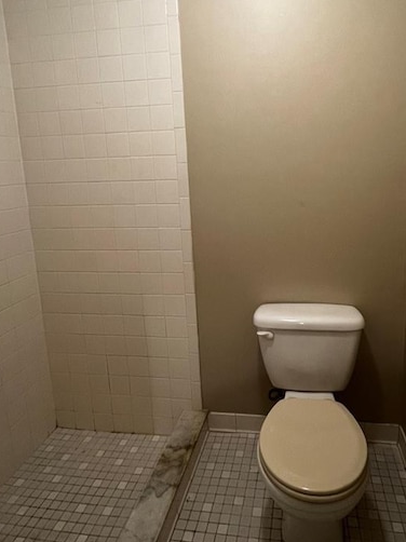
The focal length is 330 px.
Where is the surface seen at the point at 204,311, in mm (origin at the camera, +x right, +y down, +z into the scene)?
(26, 166, 1612)

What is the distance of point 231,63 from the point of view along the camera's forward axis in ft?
4.03

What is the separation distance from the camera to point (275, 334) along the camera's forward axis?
54.2 inches

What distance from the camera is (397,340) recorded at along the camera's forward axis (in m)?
1.41

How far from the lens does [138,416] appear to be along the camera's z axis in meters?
1.85

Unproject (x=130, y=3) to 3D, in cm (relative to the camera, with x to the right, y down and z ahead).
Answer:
(-29, -110, 126)

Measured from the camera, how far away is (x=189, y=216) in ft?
4.88

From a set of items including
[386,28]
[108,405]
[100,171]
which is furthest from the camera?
[108,405]

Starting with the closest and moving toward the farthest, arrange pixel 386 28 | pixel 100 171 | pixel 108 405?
1. pixel 386 28
2. pixel 100 171
3. pixel 108 405

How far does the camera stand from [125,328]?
1730 mm

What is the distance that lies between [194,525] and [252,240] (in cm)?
106

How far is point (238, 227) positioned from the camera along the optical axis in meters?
1.44

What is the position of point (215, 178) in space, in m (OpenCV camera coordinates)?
(0.06, -0.41, 1.40)

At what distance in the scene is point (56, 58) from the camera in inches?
55.7

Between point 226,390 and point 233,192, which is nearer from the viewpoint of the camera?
point 233,192

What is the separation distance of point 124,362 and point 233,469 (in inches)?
26.9

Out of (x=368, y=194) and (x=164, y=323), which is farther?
(x=164, y=323)

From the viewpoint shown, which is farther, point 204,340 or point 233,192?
point 204,340

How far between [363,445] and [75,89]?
5.68ft

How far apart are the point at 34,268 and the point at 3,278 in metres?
0.16

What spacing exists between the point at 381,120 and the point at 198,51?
2.61 ft

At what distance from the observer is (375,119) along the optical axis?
1155 mm

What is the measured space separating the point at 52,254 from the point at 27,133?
56 centimetres
